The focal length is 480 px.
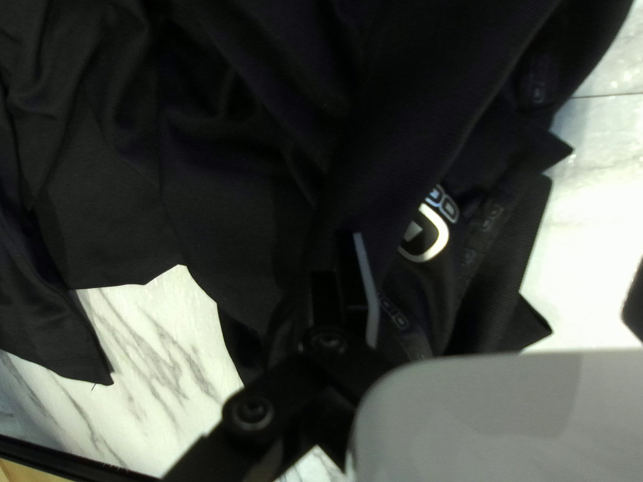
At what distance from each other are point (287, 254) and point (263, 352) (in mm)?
70

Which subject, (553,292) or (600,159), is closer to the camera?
(600,159)

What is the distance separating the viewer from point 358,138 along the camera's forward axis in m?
0.163

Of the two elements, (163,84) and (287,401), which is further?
(163,84)

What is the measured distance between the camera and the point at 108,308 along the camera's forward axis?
0.337 metres

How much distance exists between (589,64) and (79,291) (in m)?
0.323

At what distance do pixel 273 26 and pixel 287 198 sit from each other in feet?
0.218

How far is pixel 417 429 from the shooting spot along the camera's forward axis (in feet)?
0.237

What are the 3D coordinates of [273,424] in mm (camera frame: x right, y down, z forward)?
(-9, 35, 93)

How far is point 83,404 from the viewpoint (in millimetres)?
408

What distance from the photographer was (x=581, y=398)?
0.076 metres

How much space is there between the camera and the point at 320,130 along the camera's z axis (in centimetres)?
18.0

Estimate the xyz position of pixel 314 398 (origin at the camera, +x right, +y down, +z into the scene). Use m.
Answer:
(-0.002, 0.033, 0.101)

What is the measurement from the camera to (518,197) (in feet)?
0.628

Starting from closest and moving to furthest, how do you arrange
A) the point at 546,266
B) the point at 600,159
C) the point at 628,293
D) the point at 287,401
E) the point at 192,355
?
the point at 287,401
the point at 628,293
the point at 600,159
the point at 546,266
the point at 192,355

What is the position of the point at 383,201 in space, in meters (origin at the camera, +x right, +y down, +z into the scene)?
(0.020, -0.013, 0.163)

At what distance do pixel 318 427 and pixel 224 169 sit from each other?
0.128 metres

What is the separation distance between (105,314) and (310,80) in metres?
0.251

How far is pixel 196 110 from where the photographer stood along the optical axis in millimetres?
202

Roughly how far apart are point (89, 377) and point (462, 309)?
29.5cm

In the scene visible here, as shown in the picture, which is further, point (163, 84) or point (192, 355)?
point (192, 355)

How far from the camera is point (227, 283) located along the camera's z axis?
9.12 inches

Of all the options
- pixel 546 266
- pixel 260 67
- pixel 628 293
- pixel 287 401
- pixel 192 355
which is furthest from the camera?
pixel 192 355
